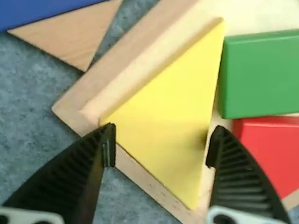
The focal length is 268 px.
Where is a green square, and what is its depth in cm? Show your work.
Pixel: (266, 72)
Endpoints: (263, 33), (271, 115)
Size in the image = √((271 − 263)² + (115 − 33)²) = 82 px
Actual size ≈ 3.5 cm
Distance from the camera = focal length × actual size ÷ size in the image = 268 × 3.5 ÷ 82 = 11.4 cm
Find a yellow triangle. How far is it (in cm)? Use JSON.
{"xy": [168, 117], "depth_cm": 11.8}
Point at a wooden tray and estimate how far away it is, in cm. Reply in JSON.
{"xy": [131, 39], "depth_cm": 10.7}
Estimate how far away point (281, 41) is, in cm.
10.3
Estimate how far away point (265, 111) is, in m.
0.113
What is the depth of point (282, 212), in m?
0.074
